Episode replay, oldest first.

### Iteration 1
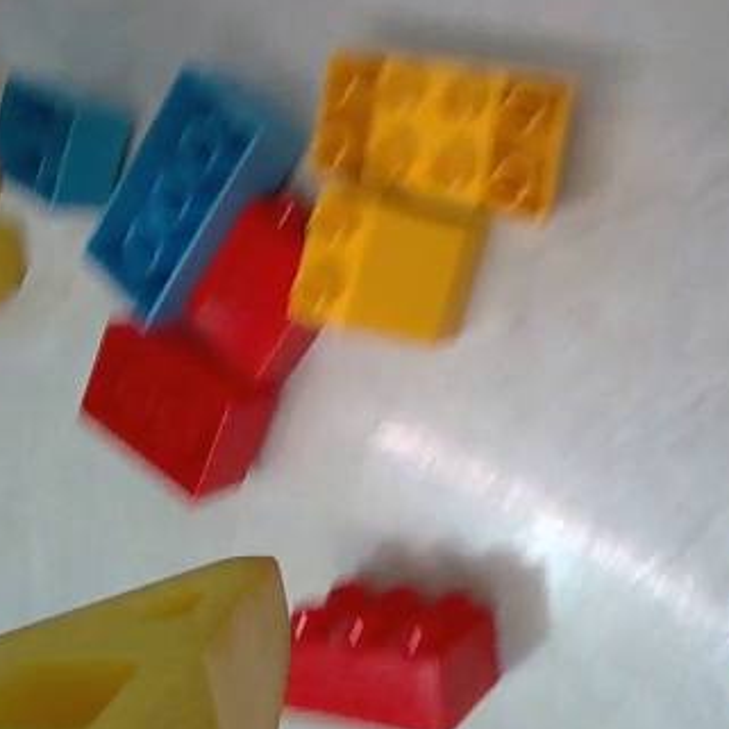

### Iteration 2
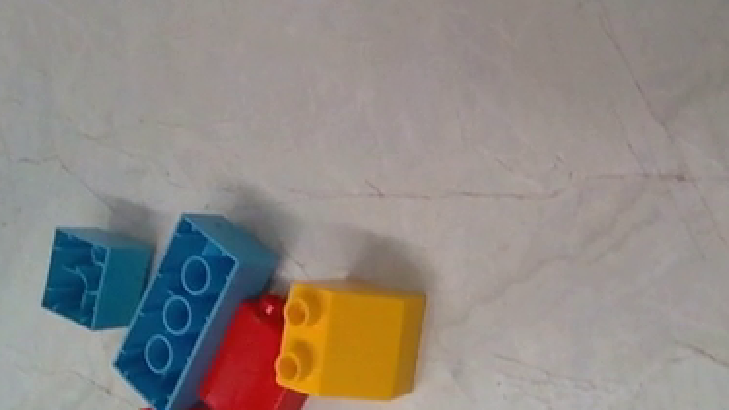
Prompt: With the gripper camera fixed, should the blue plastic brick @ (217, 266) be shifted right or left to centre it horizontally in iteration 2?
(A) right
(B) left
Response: A

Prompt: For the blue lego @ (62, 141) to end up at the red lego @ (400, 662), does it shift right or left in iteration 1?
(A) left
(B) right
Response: B

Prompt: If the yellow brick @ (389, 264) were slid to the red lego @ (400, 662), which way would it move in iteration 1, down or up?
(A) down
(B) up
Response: A

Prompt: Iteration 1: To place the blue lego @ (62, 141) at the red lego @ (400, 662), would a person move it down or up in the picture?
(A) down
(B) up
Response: A

